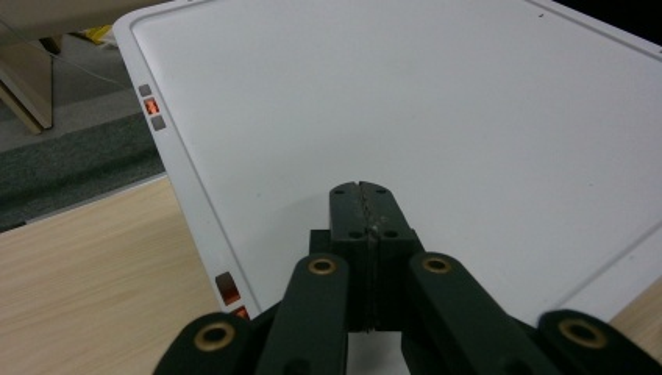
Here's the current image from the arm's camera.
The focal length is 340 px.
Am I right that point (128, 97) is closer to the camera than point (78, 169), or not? No
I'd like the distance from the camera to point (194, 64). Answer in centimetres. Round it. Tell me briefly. Approximately 18 centimetres.
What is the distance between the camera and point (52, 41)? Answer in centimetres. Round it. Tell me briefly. That's 156 centimetres.
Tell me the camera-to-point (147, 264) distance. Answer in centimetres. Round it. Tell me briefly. I'd estimate 29 centimetres.
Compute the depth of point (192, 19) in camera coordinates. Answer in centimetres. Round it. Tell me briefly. Roughly 20 centimetres from the viewpoint.
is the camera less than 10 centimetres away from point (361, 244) Yes
